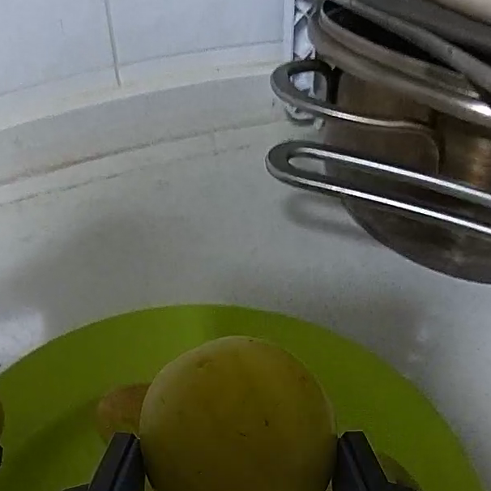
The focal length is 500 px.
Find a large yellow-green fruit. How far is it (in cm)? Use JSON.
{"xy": [237, 441], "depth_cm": 10.3}
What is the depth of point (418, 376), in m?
0.22
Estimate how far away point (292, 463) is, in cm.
10.4
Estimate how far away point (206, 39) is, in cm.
32.0
